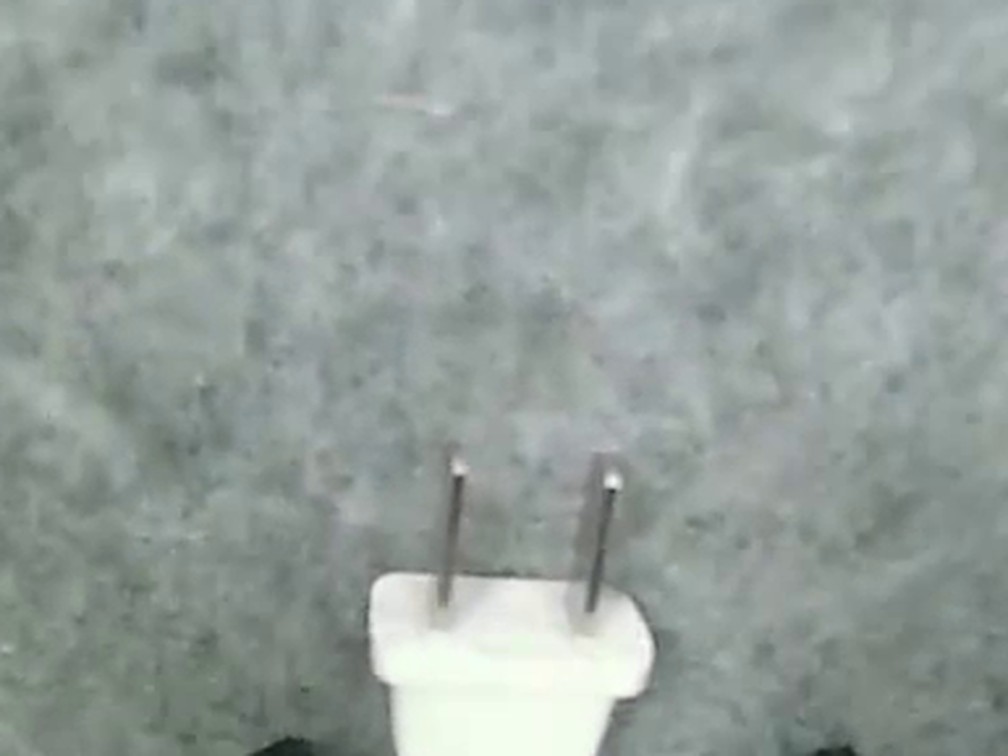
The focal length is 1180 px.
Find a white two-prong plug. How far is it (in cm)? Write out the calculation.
Location: (509, 673)
Endpoints: (393, 722), (648, 678)
Size in pixels = sqrt((648 - 393)^2 + (722 - 678)^2) = 259 px
Actual size ≈ 2.5 cm
Distance = focal length * actual size / size in pixels = 1180 * 2.5 / 259 = 11.4 cm
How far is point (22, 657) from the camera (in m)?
0.124
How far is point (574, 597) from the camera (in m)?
0.116
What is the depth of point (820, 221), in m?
0.103
